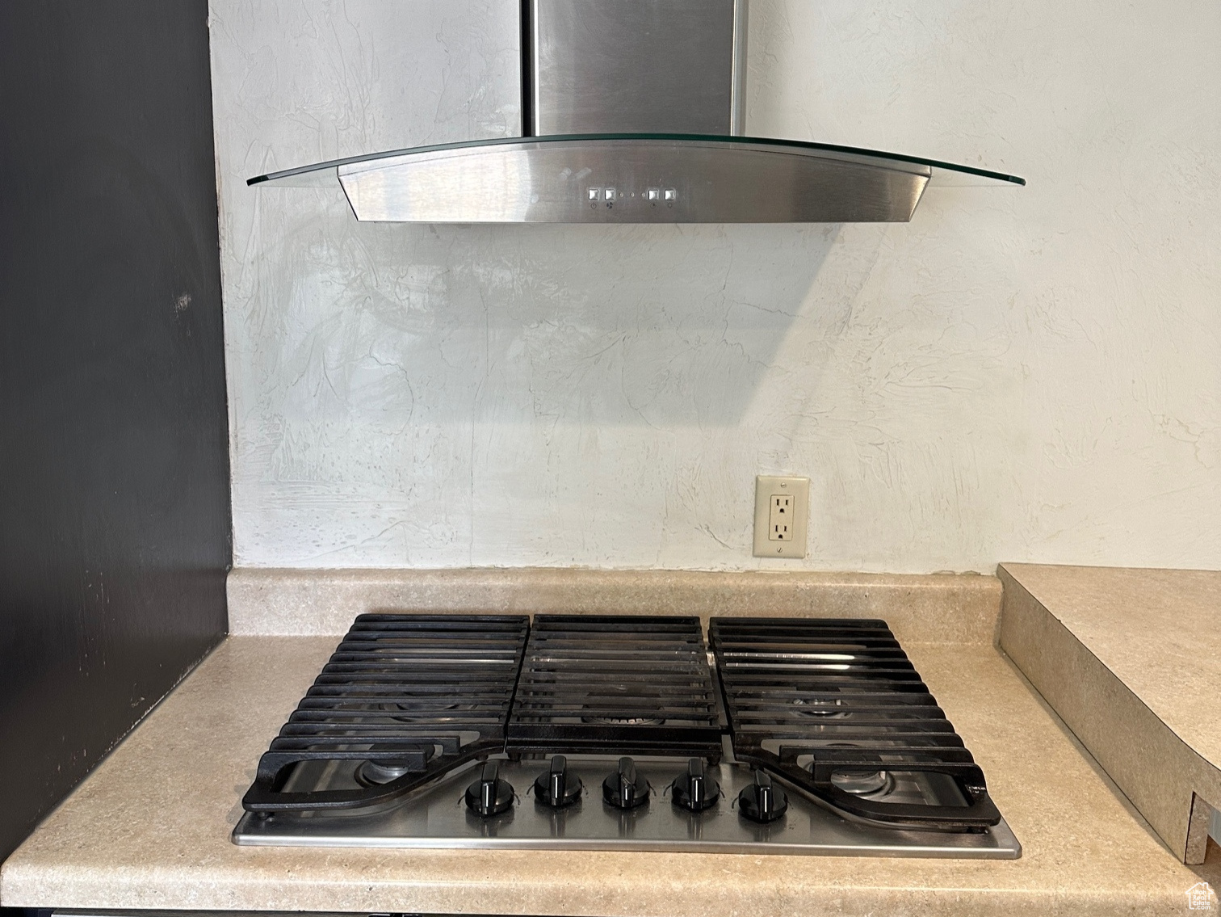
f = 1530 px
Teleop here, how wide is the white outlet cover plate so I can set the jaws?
I'd say 0.08 m.
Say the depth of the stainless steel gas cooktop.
Looks like 1.84 m.
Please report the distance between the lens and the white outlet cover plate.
Close to 2.31 m.
